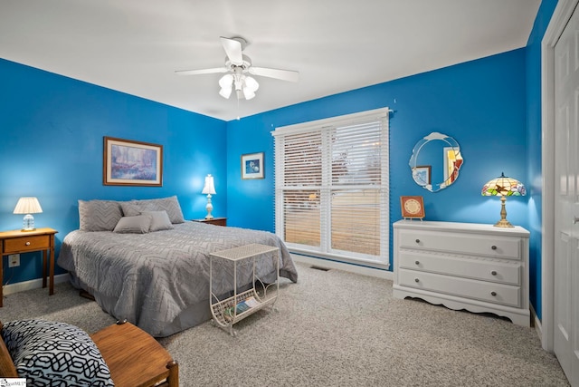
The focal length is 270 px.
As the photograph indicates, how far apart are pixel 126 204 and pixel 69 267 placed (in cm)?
93

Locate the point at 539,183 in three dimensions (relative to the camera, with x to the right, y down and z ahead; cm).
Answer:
(193, -8, 207)

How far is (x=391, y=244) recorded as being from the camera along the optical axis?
3.45 metres

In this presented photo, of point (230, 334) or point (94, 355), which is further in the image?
point (230, 334)

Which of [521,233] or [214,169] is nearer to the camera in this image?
[521,233]

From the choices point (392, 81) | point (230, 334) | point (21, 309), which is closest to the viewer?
point (230, 334)

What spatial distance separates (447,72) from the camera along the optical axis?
305 centimetres

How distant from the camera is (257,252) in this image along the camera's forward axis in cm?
240

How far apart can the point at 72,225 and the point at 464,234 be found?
4.47m

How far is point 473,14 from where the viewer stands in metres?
2.17

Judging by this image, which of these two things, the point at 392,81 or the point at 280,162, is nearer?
the point at 392,81

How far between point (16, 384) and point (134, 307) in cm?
134

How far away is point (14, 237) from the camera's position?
2.64 metres

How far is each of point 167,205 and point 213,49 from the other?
7.58 ft

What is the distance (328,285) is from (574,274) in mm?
2151

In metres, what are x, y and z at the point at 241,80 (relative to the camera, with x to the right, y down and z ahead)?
(-0.46, -1.09, 2.57)

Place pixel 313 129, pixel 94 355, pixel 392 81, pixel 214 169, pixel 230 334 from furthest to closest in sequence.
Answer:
pixel 214 169, pixel 313 129, pixel 392 81, pixel 230 334, pixel 94 355

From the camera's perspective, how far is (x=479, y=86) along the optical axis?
9.37 feet

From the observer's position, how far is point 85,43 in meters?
2.56

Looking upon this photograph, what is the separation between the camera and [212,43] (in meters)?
2.56

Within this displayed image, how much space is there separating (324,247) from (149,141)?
3.15 meters

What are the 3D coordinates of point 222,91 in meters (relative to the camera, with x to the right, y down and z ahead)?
(-0.65, -0.98, 2.57)

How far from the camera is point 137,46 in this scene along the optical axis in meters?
2.61
